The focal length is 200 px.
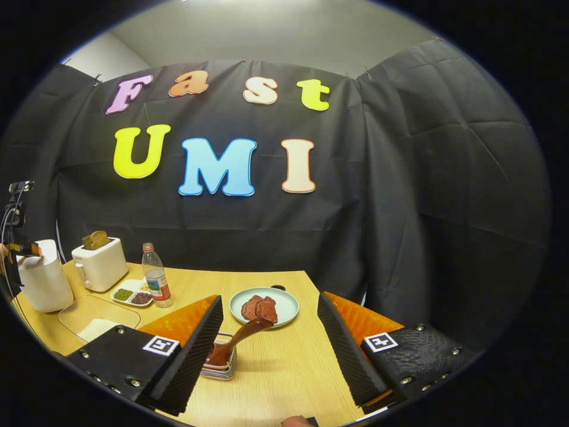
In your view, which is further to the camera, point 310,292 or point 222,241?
point 222,241

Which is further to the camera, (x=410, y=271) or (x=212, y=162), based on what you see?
(x=212, y=162)

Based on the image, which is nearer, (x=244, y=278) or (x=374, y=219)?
(x=244, y=278)

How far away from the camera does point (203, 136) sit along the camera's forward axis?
77.9cm

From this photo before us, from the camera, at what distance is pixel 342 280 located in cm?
86.7

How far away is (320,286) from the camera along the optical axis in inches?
35.75

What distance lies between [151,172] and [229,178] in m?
0.401

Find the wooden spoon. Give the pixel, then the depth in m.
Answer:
(237, 338), 0.219 m

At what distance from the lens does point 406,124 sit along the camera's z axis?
2.243ft

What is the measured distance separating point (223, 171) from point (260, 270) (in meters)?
0.564

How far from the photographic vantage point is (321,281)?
0.916 m

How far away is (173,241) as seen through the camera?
789 mm

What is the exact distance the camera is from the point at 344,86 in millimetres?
905

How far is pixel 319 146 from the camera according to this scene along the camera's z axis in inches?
35.42

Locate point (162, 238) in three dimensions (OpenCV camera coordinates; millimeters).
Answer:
(-593, 139, 775)

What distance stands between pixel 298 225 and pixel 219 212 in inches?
14.87

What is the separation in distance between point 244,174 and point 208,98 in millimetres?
537

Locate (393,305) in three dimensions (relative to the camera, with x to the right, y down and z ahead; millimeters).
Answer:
(500, 459, 647)
